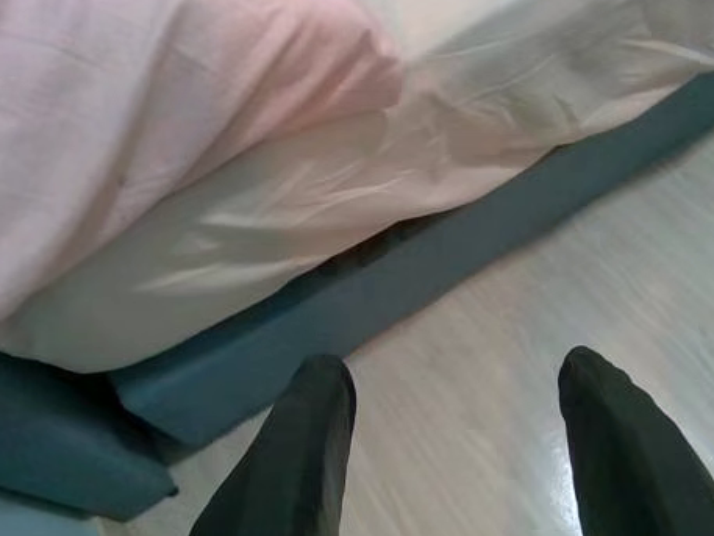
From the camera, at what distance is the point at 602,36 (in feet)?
1.95

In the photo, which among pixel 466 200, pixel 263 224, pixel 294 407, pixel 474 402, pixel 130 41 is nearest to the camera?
pixel 294 407

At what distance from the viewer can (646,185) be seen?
91.9 cm

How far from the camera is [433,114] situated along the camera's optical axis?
54.6cm

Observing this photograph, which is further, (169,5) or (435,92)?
(435,92)

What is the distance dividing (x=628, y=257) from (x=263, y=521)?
889 mm

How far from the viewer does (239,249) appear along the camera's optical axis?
0.53 m

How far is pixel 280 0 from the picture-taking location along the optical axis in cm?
40.9

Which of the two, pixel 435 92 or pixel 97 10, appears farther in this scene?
pixel 435 92

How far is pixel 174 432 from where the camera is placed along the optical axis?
2.409ft

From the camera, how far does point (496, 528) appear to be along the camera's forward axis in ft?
2.35

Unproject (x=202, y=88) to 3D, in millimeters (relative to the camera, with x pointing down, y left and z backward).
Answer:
(-107, 93, -399)

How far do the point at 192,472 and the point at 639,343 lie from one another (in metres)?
0.60

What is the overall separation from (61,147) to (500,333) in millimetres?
605

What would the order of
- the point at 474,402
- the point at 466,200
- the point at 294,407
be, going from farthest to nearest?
1. the point at 474,402
2. the point at 466,200
3. the point at 294,407

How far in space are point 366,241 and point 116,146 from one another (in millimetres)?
317

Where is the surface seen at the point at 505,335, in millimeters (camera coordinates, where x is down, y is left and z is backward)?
(90, -196, -838)

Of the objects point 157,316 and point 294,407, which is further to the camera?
point 157,316

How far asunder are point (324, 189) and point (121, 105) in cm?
19.0

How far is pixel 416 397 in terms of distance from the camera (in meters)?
0.81

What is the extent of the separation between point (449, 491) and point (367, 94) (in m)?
0.49

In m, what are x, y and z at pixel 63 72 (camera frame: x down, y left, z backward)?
(-0.107, 0.161, -0.371)

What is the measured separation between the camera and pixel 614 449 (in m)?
0.08
